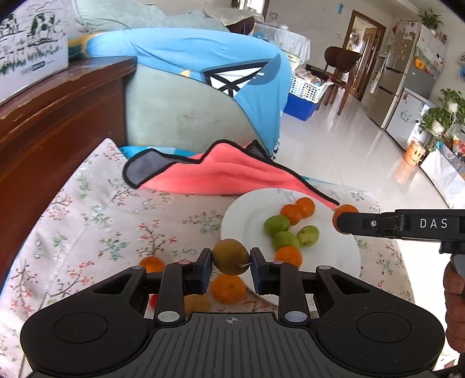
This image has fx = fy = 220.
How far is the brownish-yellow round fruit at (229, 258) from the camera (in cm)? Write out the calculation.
Real size ~ 2.3 cm
Endpoints: (218, 269), (243, 246)
Size in pixels = sqrt((243 - 218)**2 + (269 - 246)**2) = 34 px
Depth = focal length * real size / size in pixels = 220 * 2.3 / 34 = 14.9 cm
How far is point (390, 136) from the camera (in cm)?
225.3
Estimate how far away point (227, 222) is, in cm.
28.1
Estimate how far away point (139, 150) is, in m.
0.38
